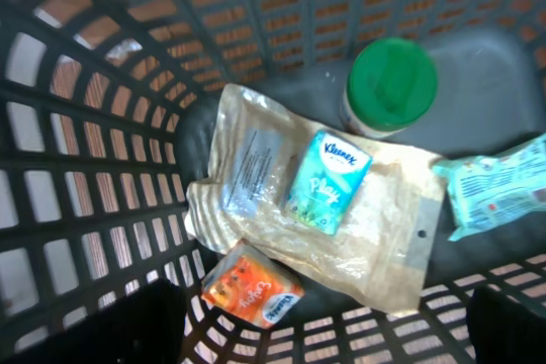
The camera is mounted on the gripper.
the green-lidded jar located at (392, 84) separation from fingertips	18.6cm.
jaw tip to the small teal foil-wrapped packet located at (336, 163) distance	17.3cm.
Image vertical correction to aim the fingers at the grey plastic lattice basket located at (100, 112)	Up.
